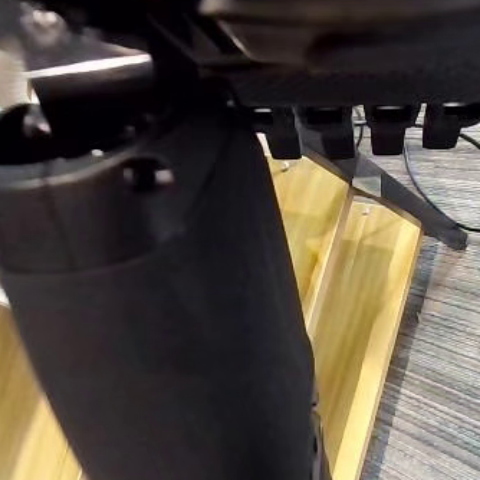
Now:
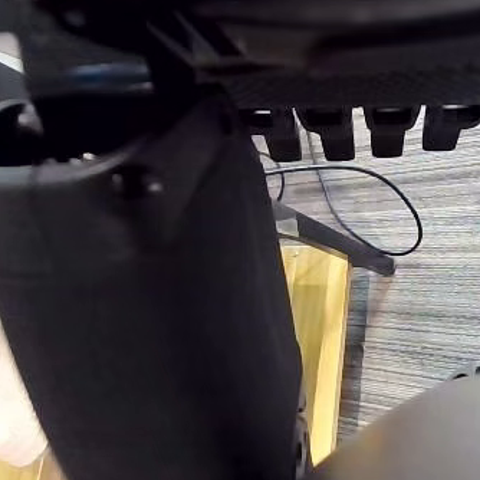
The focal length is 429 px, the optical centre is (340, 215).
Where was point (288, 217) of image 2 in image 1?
[371, 175]
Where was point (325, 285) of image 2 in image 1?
[392, 249]
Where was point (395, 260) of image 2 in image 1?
[470, 236]
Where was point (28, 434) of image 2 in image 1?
hidden
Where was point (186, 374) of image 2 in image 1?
on the gripper
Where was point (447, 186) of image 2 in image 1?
out of view
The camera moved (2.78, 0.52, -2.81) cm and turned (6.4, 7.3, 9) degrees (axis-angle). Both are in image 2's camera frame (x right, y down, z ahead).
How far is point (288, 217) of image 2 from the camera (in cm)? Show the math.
In image 1: (371, 175)
Lens distortion: small
Corrected for the turn = (371, 175) rotated by (-6.4, -7.3, -9) degrees = (314, 223)
Disparity in x = 314 - 288 = 26 px
Pixels from centre = 314 - 340 = -26 px
Depth = (focal length * move right - pixels from centre * move ahead) / disparity = (429 * 2.78 - (-26) * (-2.81)) / 26 = (1192.62 - 73.06) / 26 = 1119.56 / 26 = 43.1 cm
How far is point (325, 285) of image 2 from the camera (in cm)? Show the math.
In image 1: (392, 249)
Lens distortion: small
Corrected for the turn = (392, 249) rotated by (-6.4, -7.3, -9) degrees = (346, 293)
Disparity in x = 346 - 325 = 21 px
Pixels from centre = 346 - 340 = 6 px
Depth = (focal length * move right - pixels from centre * move ahead) / disparity = (429 * 2.78 - 6 * (-2.81)) / 21 = (1192.62 - (-16.86)) / 21 = 1209.48 / 21 = 57.6 cm
